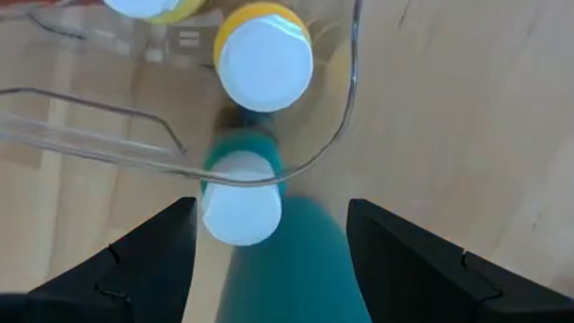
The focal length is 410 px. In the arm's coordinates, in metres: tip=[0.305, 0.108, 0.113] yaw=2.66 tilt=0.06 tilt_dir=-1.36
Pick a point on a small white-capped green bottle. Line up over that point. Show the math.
Small white-capped green bottle: pixel (240, 208)
Where the gripper would land: (267, 179)
Offset right in the picture ≈ -0.009 m
Offset up in the picture ≈ -0.009 m
Picture right, in the arm's axes = (cos(yaw), sin(yaw)) = (cos(2.66), sin(2.66)) = (-0.886, 0.463)
Picture up, in the arm's axes = (-sin(yaw), cos(yaw)) = (-0.463, -0.886)
Move = offset right × picture right + offset up × picture up = -0.009 × (-0.886, 0.463) + (-0.009) × (-0.463, -0.886) = (0.012, 0.004) m
New position = tip + move = (0.305, 0.108) + (0.012, 0.004) = (0.317, 0.112) m
Distance to move = √(0.012² + 0.004²) = 0.013 m
Lined up before moving (within 0.02 m)? 0.013 < 0.02, so yes
